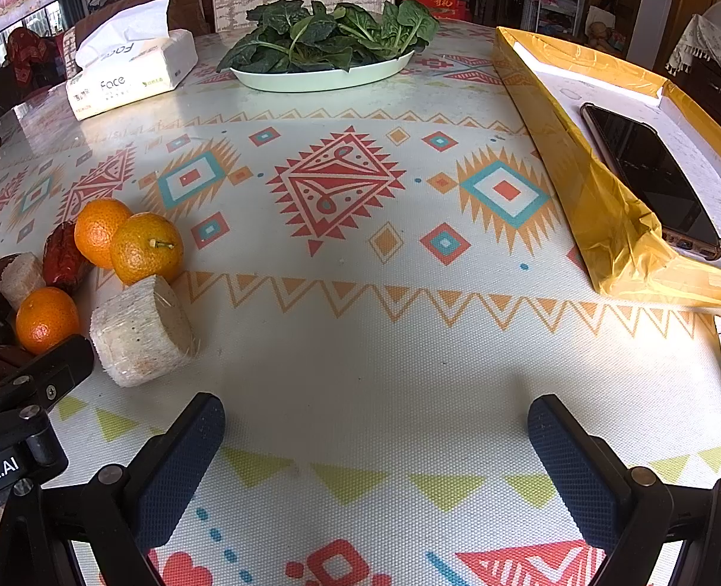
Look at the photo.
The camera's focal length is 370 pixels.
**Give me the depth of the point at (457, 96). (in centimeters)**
It's about 25.6 cm away.

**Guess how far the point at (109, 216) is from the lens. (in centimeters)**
It's about 13.8 cm away.

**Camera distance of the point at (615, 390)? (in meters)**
The point at (615, 390) sits about 0.113 m away.

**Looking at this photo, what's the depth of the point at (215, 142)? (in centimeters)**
Its depth is about 22.5 cm.

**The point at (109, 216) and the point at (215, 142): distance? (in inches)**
It comes to 4.4 in.

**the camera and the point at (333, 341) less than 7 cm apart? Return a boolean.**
false

